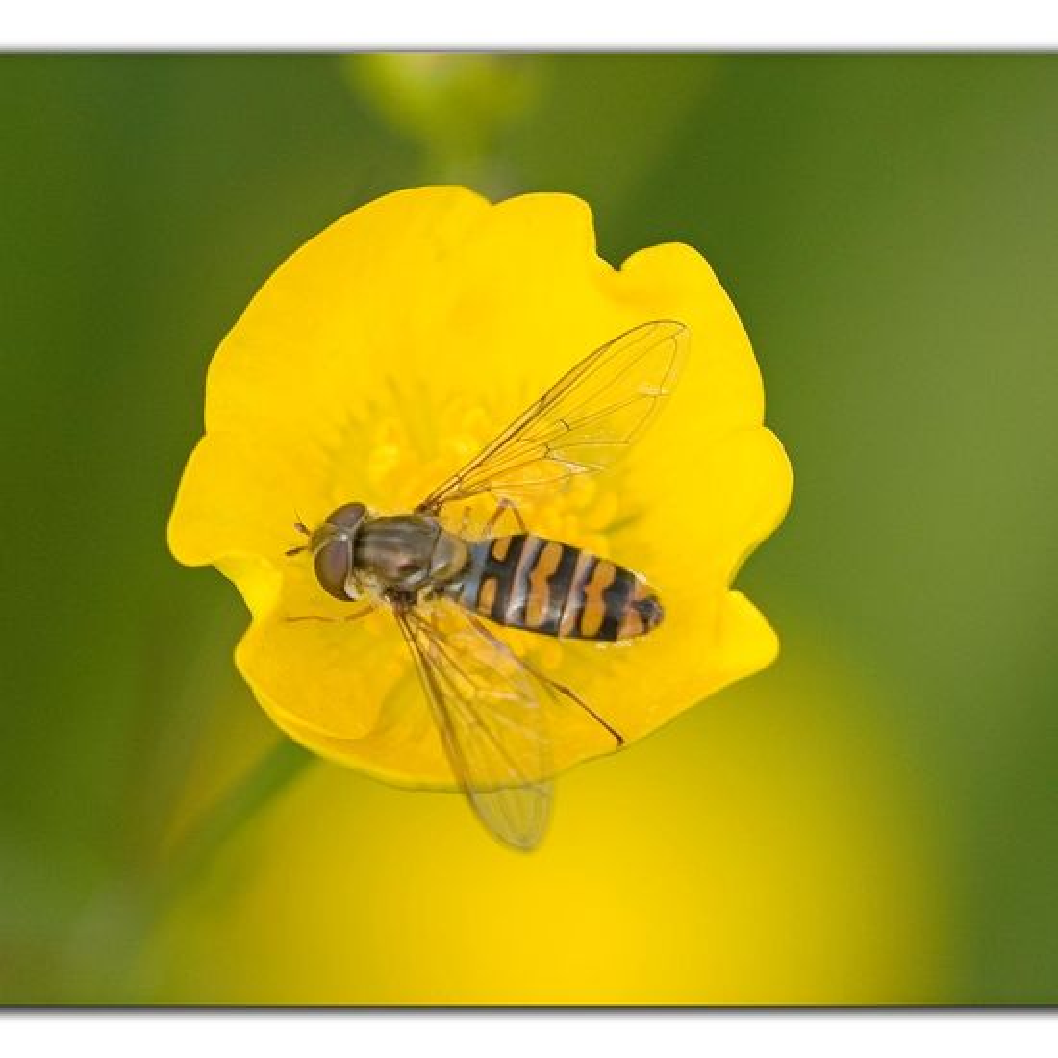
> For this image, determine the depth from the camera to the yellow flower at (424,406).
roughly 10.8 centimetres
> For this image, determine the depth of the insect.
roughly 10.0 centimetres
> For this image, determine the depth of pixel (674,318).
roughly 10.4 centimetres
